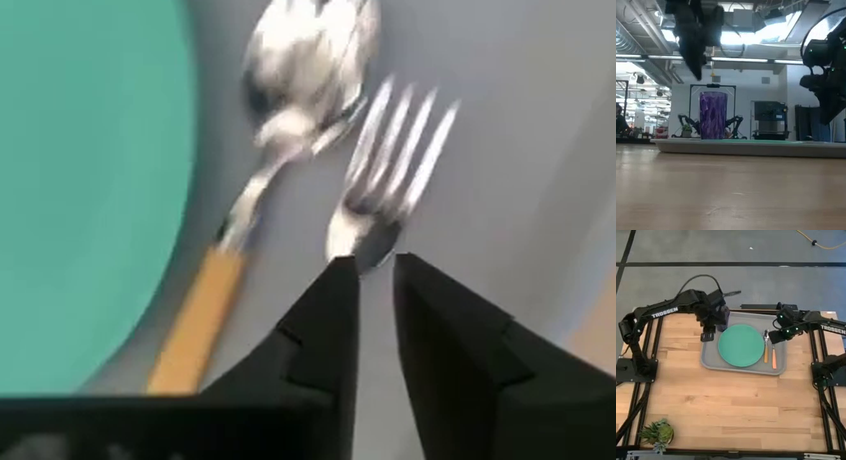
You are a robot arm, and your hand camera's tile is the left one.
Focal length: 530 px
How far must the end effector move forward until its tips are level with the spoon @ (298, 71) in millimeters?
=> roughly 72 millimetres
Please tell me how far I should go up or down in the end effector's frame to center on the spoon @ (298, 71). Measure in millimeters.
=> 34 millimetres up
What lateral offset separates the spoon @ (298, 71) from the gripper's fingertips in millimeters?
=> 19 millimetres left
